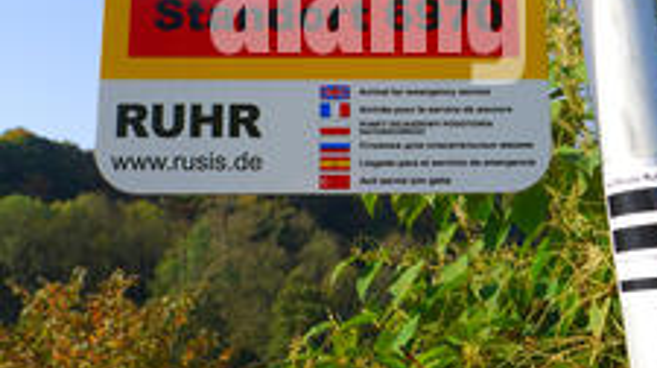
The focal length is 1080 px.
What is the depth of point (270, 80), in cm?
99.4
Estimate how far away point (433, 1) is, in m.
1.02
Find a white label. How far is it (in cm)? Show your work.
Location: (319, 138)
Opposite edges: (103, 138), (547, 138)
Size in the image = 547 − 103 = 444 px
Real size ≈ 40.4 cm
Distance from the camera = focal length × real size ÷ size in the image = 1080 × 40.4 ÷ 444 = 98.3 cm
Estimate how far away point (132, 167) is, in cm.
97.5
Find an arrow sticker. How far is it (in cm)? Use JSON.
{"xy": [649, 235], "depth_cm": 89.6}
